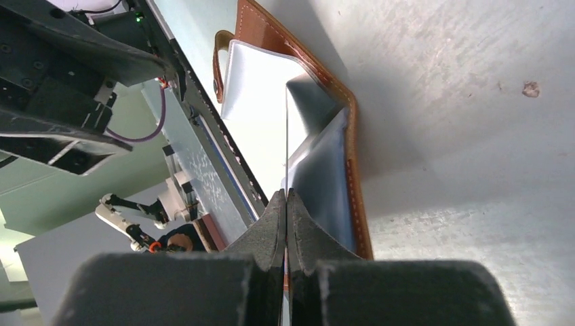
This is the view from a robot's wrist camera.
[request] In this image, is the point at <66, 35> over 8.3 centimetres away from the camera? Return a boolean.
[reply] true
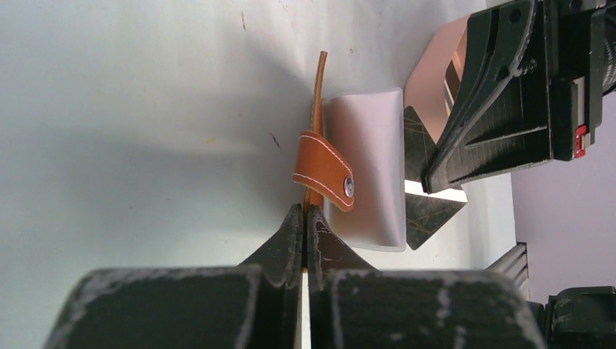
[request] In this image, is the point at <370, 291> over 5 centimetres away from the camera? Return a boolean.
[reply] false
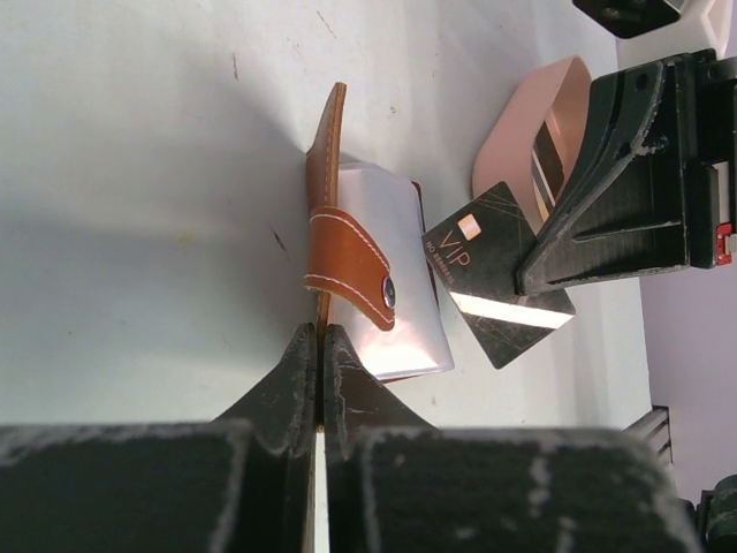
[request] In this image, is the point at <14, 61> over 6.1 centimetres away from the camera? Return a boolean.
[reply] true
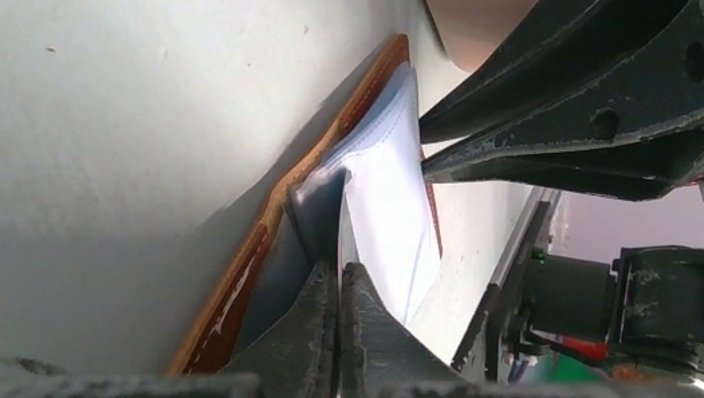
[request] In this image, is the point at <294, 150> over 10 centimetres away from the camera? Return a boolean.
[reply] true
